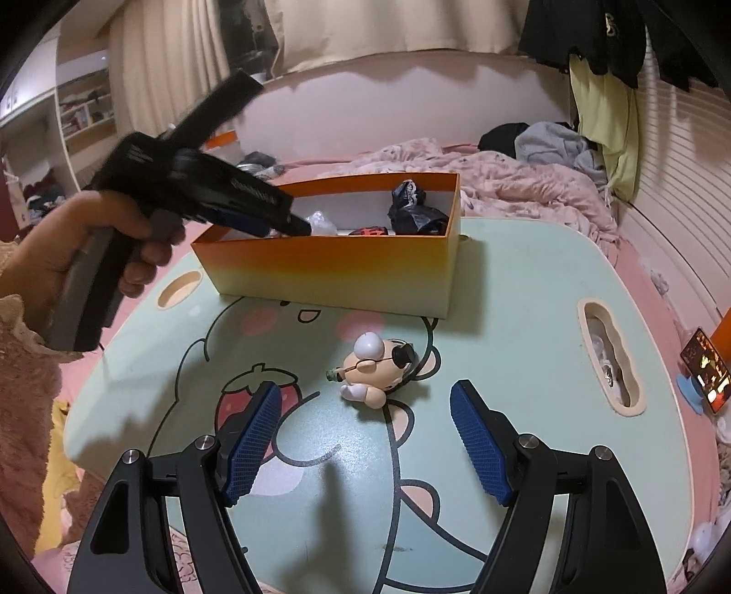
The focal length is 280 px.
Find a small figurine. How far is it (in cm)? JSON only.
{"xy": [377, 366], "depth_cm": 14.6}
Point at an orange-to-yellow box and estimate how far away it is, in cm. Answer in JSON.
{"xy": [377, 273], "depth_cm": 19.0}
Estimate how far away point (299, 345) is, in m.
0.211
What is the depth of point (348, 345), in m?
0.201
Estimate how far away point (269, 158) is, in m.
1.438
